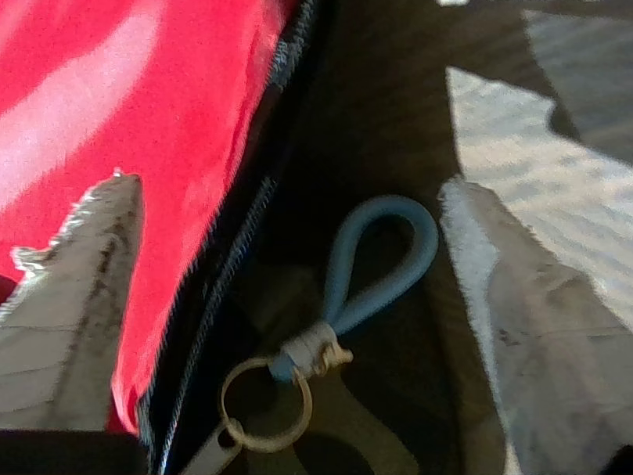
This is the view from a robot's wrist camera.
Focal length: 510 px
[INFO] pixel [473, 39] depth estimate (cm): 17
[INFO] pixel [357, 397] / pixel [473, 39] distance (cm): 14
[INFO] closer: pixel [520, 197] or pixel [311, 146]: pixel [520, 197]
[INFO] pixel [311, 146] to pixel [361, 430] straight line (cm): 12
